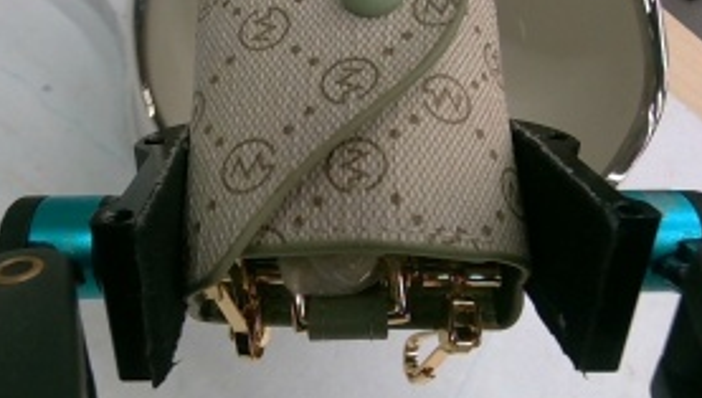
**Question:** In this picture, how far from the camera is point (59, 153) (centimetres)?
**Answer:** 17.9 centimetres

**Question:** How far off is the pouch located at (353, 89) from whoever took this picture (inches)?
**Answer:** 3.4 inches

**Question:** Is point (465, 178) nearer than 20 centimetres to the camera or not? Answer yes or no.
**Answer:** Yes

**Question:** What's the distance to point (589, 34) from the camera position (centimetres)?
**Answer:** 16.7 centimetres

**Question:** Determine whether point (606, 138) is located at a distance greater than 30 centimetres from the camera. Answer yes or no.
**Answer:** No

